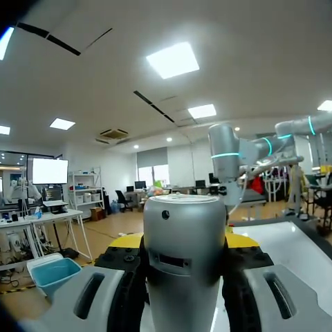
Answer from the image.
Distance of the probe at (x=184, y=263) relative to pixel (x=285, y=156) (metres)? Leave out the unit. 2.28
From pixel (x=78, y=139), how far is pixel (x=187, y=107) (metres)? Leave out the unit. 3.60
Pixel (x=203, y=77) from pixel (x=274, y=174), distance (metres)? Leave out the unit. 4.13
Depth of the probe at (x=184, y=263) from the viewer (metres)? Leave out the unit. 0.07
